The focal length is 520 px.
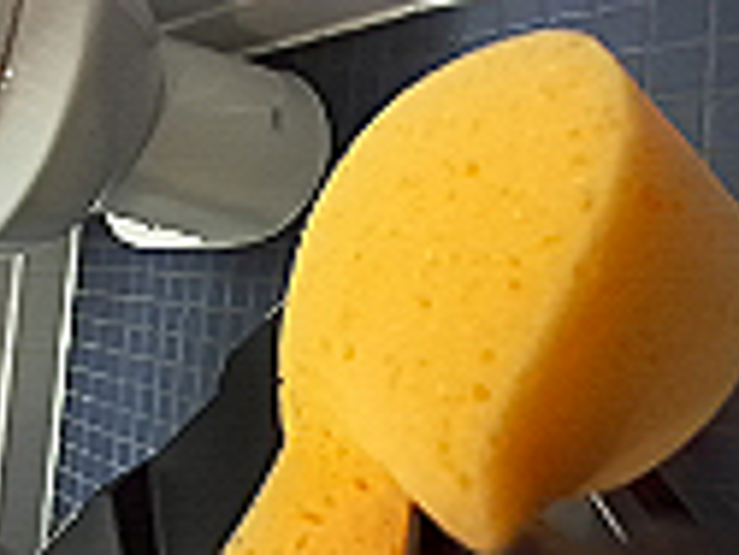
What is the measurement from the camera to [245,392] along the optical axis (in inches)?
15.75

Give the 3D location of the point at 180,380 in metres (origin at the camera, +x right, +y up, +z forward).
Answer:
(-0.321, -0.176, 0.876)

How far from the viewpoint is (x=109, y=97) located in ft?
1.404

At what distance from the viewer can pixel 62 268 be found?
1078mm

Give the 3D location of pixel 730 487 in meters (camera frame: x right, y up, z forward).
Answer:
(0.325, -0.189, 0.460)

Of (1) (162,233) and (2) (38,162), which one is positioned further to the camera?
(1) (162,233)

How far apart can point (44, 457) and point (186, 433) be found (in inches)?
30.58

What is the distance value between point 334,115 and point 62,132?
0.418 m

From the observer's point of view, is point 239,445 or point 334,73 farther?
point 334,73

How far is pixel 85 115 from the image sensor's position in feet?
1.340

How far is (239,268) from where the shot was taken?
2.689 feet

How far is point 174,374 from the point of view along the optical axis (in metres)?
0.887

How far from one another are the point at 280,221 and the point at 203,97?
0.203 meters

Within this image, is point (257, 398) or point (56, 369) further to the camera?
point (56, 369)

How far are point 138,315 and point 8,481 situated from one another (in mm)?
452

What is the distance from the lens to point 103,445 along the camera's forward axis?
98.6 cm

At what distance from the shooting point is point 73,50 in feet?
1.214

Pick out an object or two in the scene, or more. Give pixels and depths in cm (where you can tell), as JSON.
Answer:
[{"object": "sponge", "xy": [523, 298]}, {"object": "dark blue mosaic floor", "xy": [156, 339], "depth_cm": 91.7}]
